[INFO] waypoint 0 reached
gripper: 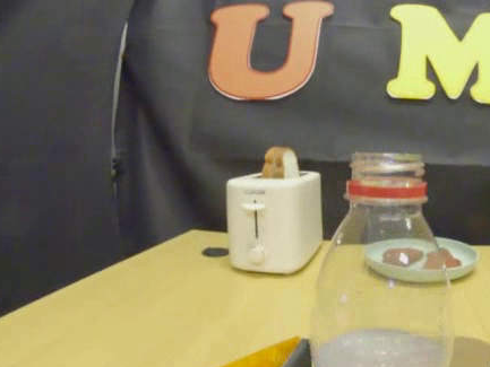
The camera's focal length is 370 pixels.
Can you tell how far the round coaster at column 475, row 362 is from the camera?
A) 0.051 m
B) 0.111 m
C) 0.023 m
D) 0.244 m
D
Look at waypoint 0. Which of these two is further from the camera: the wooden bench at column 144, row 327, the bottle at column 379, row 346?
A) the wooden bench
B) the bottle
A
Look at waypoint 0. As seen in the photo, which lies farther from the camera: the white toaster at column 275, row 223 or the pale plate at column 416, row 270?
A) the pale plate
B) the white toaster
B
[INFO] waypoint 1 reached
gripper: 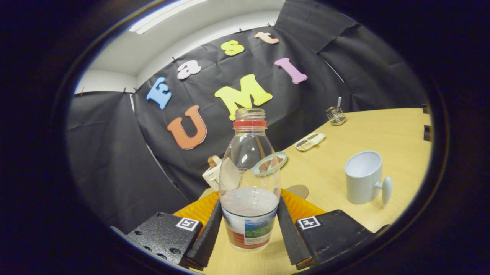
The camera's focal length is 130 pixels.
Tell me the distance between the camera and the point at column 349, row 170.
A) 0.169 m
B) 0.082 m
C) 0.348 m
A
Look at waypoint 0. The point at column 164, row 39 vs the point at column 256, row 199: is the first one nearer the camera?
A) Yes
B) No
B
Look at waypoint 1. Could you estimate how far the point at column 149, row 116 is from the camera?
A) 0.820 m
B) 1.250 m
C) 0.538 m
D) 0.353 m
A
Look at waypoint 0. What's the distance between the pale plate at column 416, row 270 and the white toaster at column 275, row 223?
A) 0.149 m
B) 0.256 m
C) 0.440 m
C
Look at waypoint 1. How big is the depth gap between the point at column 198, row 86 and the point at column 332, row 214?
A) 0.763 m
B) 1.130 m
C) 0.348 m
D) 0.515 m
A
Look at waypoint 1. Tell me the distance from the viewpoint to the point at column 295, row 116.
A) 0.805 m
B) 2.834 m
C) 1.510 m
A
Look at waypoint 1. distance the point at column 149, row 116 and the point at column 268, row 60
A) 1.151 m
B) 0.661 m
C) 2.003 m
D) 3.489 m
A
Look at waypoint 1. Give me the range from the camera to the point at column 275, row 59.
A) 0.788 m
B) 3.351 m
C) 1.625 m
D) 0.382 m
A
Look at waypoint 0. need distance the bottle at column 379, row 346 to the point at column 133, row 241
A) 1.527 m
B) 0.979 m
B
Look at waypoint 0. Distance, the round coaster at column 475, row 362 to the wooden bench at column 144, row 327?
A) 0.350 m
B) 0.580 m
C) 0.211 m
A
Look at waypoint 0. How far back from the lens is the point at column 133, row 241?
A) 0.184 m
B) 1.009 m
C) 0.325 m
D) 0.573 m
B
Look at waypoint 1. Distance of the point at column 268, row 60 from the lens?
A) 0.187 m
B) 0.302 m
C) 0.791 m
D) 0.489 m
C
